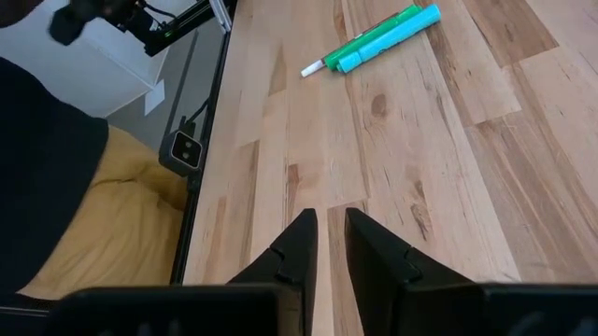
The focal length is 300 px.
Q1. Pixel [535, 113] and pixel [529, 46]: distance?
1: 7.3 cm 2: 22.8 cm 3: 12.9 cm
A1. 1: 7.3 cm

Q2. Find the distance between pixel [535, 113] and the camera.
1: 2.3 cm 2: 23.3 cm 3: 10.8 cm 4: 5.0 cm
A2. 2: 23.3 cm

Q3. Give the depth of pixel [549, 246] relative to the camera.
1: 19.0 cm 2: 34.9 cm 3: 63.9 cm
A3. 1: 19.0 cm

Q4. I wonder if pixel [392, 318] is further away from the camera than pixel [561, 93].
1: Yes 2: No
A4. 2: No

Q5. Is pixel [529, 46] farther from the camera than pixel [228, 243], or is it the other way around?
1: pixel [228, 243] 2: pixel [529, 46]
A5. 1: pixel [228, 243]

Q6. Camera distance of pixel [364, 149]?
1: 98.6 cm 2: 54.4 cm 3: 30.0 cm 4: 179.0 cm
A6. 3: 30.0 cm

